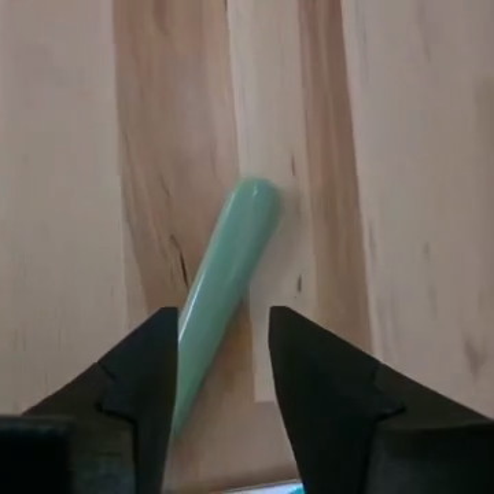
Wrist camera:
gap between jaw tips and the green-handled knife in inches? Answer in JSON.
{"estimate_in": 1.8}
